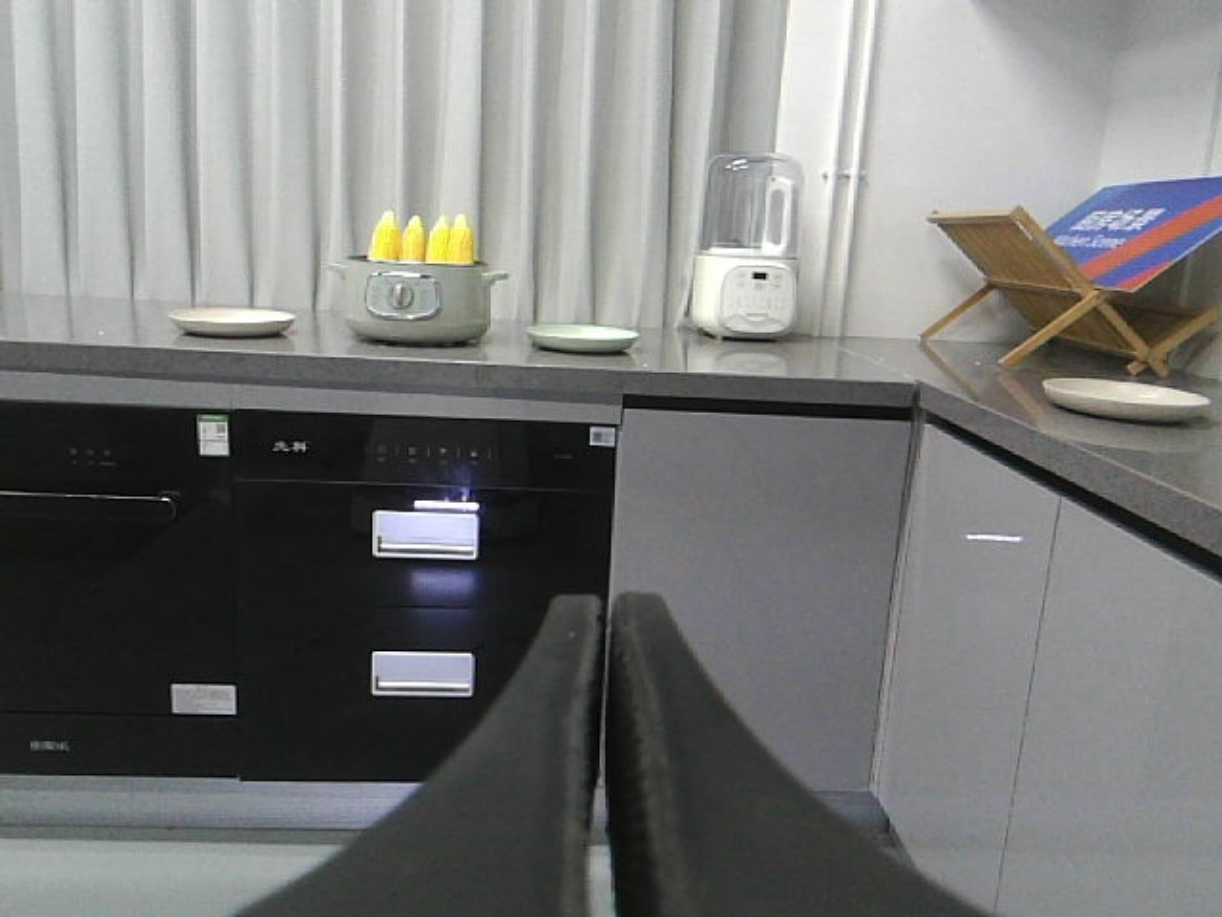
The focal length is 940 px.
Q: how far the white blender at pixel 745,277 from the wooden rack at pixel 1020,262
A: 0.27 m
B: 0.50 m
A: B
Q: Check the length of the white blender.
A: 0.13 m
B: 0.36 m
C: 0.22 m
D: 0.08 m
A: B
